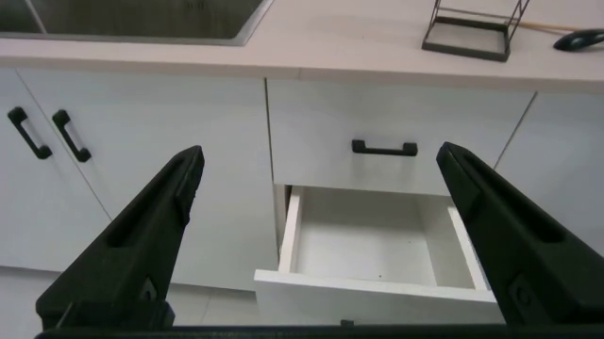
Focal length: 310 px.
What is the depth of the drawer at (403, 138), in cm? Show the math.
True span: about 37.1 cm
Endpoints: (270, 132), (505, 144)
Span in pixels = sqrt((505 - 270)^2 + (144 - 132)^2) = 235 px
Distance from the camera = focal length * true span / span in pixels = 310 * 37.1 / 235 = 48.9 cm
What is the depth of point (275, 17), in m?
0.582
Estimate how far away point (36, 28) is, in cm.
83.7
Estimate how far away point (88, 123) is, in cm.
52.0
